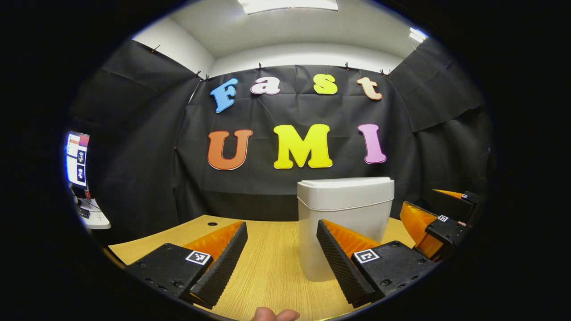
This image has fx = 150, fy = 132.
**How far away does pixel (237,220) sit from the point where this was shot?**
Looks like 26.4 in.

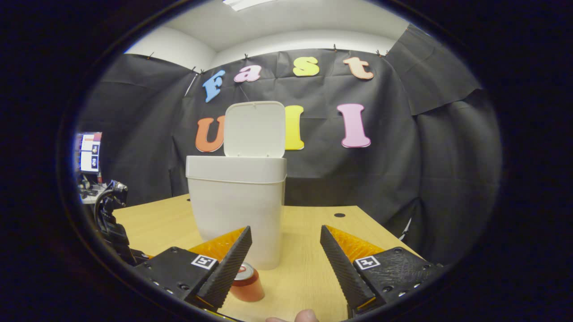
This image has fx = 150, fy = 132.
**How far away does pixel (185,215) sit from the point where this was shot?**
Looks like 19.5 in.

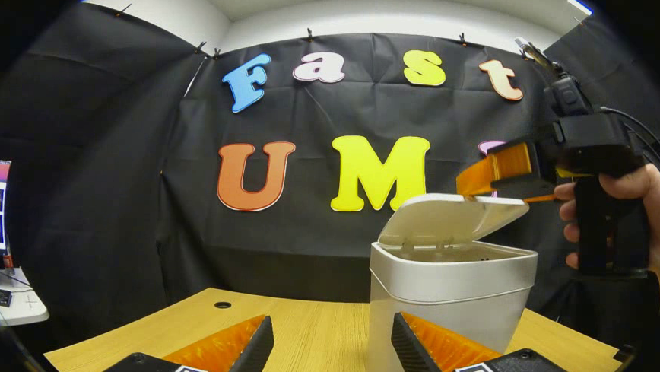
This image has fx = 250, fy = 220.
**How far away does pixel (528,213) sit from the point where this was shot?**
Looks like 26.1 in.

